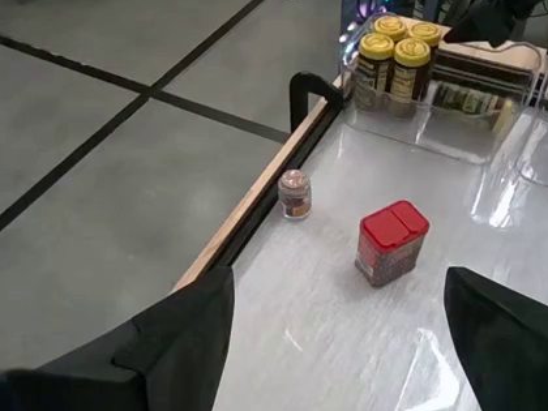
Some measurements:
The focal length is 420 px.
What's the z-distance of the spot at pixel column 21, row 218 from the camera? I need it in feet. Roughly is fine. Answer in a sentence.
That's 6 feet.
Hey, which is nearer the camera, the spot at pixel column 75, row 94 or the spot at pixel column 423, row 398? Tell me briefly.
Should be the spot at pixel column 423, row 398.
whether the spot at pixel column 334, row 333 is farther from the viewer than the spot at pixel column 95, row 138
(Y/N)
N
Range to the spot at pixel column 183, row 88? I need it in feet. Roughly is fine. Answer in a sentence.
The camera is 7 feet from the spot at pixel column 183, row 88.
Please compute the straight-line distance between the spot at pixel column 75, row 94 and the spot at pixel column 8, row 41. I need it in feet. Roughly is fine. Tell me briefly.
Just about 3 feet.
